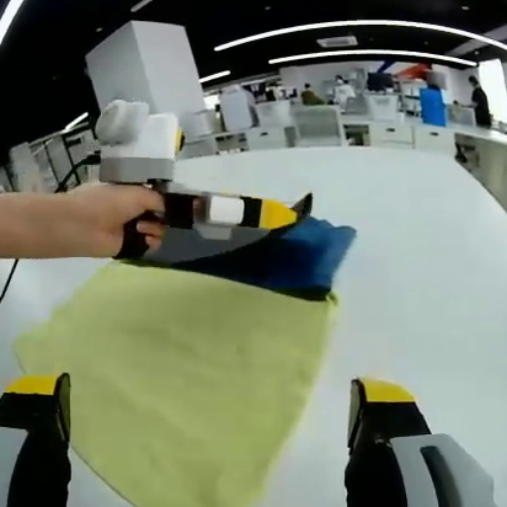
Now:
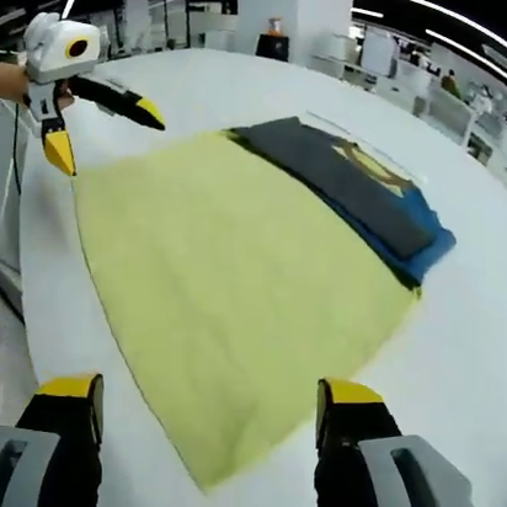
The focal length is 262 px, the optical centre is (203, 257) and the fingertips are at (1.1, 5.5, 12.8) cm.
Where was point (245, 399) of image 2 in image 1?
[210, 467]
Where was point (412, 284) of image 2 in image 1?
[323, 294]
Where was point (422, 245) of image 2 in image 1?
[321, 255]
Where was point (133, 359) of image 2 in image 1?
[103, 471]
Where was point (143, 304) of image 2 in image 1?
[96, 426]
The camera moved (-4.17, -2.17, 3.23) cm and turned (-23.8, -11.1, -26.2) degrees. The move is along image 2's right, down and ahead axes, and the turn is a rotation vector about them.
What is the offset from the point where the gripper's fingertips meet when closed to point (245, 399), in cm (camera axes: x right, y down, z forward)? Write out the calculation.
In image 1: (210, 467)
Lens distortion: too large to triangulate
Depth by eye ≈ 14.4 cm
Right of the camera ≈ 2.6 cm
Down from the camera ≈ 8.8 cm
From the fingertips = (right, down, depth) − fingertips = (2.6, 8.8, 14.4) − (1.1, 5.5, 12.8) = (1.5, 3.3, 1.6) cm
Would closing now pinch that exact spot? no
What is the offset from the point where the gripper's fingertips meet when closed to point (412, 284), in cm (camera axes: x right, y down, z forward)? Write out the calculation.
In image 1: (323, 294)
Lens distortion: too large to triangulate
Depth by eye ≈ 19.1 cm
Right of the camera ≈ 20.0 cm
Down from the camera ≈ 2.7 cm
From the fingertips = (right, down, depth) − fingertips = (20.0, 2.7, 19.1) − (1.1, 5.5, 12.8) = (18.9, -2.8, 6.3) cm
Would closing now pinch that exact spot? no
